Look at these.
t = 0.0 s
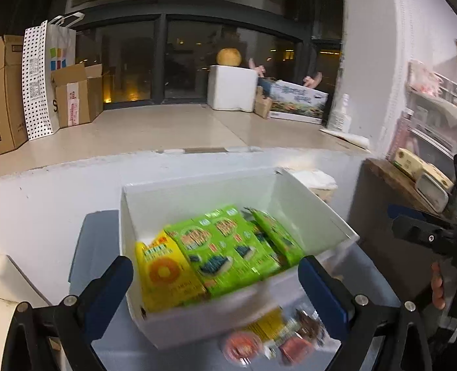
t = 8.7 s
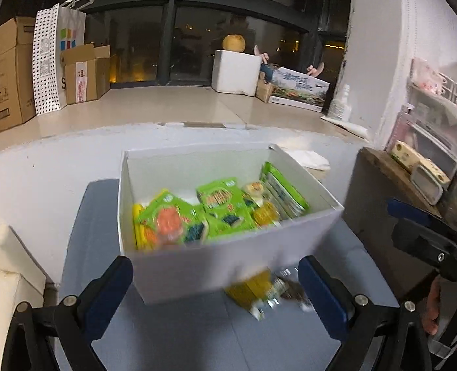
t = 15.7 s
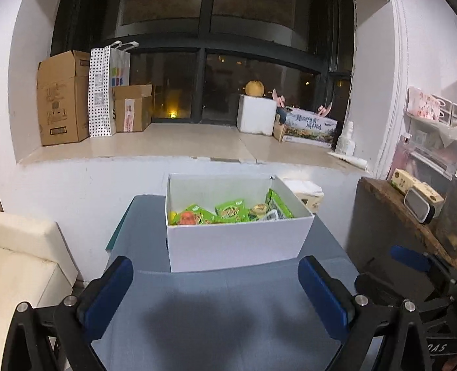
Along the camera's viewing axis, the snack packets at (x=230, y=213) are 50.3 centimeters out.
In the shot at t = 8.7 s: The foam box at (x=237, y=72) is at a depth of 69.6 centimeters.
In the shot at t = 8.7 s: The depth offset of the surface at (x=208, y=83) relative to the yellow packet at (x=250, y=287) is 62.2 centimeters.
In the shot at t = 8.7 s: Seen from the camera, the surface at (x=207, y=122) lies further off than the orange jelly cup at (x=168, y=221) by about 14.1 centimeters.
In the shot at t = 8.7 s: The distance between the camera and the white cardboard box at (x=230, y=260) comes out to 20.9 centimeters.
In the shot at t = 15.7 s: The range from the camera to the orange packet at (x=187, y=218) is 44.3 centimeters.
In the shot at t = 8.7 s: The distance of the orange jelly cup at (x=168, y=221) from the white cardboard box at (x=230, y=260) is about 12.0 centimeters.
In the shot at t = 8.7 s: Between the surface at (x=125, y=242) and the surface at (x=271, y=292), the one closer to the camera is the surface at (x=125, y=242).
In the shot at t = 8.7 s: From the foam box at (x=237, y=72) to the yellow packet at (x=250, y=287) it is 73.5 centimeters.
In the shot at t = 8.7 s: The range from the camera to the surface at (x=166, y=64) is 73.9 centimeters.
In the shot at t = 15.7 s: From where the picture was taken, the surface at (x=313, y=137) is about 92.0 centimeters away.
